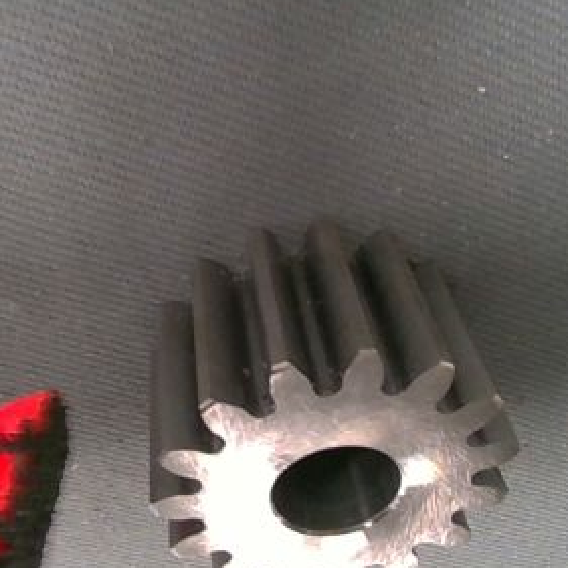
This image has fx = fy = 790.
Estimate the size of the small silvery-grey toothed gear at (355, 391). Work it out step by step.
Actual size ≈ 4.0 cm
Endpoints: (150, 488), (470, 338)
Apparent size = sqrt((470 - 150)^2 + (488 - 338)^2) = 353 px
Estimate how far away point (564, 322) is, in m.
0.111
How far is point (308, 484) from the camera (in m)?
0.093
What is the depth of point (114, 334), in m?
0.103
